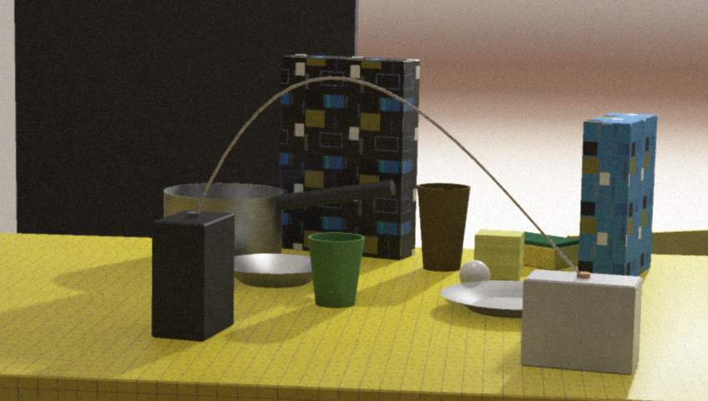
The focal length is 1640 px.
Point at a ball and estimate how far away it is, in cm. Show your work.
Location: (474, 272)
Opposite edges: (459, 272), (488, 270)
Apparent size = √((488 − 459)² + (272 − 270)²) = 29 px
True size ≈ 3.7 cm
Distance from the camera = focal length × true size / apparent size = 1640 × 3.7 / 29 = 209.2 cm
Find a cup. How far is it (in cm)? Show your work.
Location: (442, 224)
Opposite edges: (420, 227), (465, 227)
Apparent size = 465 − 420 = 45 px
True size ≈ 6.2 cm
Distance from the camera = focal length × true size / apparent size = 1640 × 6.2 / 45 = 226.0 cm
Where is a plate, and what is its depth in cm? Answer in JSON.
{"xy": [273, 266], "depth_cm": 220.6}
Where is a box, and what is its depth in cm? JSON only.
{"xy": [351, 149], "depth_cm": 233.8}
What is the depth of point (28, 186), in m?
4.106
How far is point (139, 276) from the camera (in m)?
2.168
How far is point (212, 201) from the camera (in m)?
2.230
